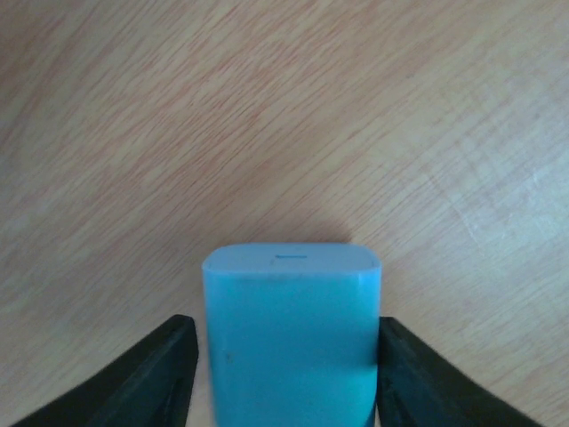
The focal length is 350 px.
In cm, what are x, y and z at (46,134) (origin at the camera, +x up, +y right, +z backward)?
(2.1, -6.6, -9.7)

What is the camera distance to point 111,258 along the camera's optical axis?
105mm

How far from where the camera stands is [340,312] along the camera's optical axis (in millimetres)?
79

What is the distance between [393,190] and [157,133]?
6.8 cm

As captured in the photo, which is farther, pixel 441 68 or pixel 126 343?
pixel 126 343

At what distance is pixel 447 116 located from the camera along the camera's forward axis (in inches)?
3.67

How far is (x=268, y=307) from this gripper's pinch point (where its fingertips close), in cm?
2.1

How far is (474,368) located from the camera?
0.364ft

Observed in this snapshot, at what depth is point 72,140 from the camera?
97 mm

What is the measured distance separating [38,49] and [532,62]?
0.130m

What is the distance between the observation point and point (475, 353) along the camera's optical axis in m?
0.110

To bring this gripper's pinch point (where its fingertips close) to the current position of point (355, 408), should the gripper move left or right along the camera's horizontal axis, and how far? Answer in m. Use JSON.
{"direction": "right", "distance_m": 0.017}

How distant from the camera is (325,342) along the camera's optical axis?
0.080 m

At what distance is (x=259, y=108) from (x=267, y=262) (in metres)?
0.041

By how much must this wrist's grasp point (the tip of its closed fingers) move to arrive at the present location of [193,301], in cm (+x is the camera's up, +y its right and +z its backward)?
(0.6, -2.8, -1.3)

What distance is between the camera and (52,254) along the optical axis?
0.347 feet

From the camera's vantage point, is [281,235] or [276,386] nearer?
[276,386]

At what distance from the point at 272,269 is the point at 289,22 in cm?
6.2

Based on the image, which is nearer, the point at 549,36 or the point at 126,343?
the point at 549,36

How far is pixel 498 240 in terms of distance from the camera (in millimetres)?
101

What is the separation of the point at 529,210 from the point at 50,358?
15.6cm

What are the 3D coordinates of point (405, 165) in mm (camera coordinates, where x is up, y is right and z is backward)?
(13, 34, -96)

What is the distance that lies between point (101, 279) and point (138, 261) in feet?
0.045

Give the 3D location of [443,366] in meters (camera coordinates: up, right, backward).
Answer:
(-0.029, 0.030, -0.064)
